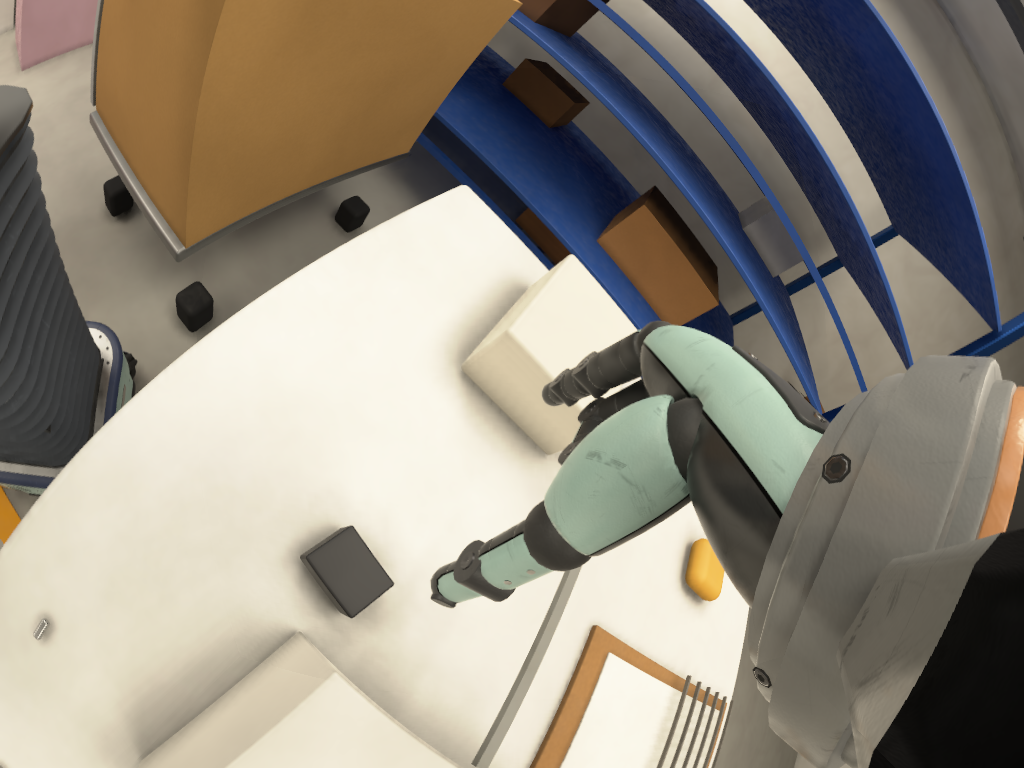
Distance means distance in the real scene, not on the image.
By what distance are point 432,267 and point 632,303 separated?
1.388 m

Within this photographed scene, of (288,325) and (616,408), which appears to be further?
(288,325)

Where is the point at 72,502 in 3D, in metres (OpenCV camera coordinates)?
(-0.280, 0.076, 0.136)

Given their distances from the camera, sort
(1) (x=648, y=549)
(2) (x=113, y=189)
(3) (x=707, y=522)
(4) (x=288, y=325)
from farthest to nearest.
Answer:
(2) (x=113, y=189) → (1) (x=648, y=549) → (4) (x=288, y=325) → (3) (x=707, y=522)

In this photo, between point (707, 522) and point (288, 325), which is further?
point (288, 325)

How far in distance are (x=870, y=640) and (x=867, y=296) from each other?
2479 millimetres

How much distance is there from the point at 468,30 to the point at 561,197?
957 millimetres

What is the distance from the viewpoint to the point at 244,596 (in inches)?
7.68

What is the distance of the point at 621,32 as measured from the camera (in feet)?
6.788

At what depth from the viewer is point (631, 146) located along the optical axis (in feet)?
8.686

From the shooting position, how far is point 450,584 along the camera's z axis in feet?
0.353

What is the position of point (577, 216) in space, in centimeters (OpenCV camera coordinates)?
(29.0, -74.1, 166.0)

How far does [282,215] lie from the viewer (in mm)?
1281

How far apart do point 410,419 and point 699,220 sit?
3.209 metres

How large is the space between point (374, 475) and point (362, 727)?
19.0 cm

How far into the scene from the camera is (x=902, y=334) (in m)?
1.034

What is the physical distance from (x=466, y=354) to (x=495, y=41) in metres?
3.434

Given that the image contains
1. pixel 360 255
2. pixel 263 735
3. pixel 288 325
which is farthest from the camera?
pixel 360 255

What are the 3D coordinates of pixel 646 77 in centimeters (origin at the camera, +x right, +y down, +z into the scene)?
(98.8, -225.1, 223.9)

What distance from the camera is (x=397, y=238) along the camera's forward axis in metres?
0.395

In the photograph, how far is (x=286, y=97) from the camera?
54.0 centimetres

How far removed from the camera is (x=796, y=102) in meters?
1.843

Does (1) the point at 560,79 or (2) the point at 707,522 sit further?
(1) the point at 560,79
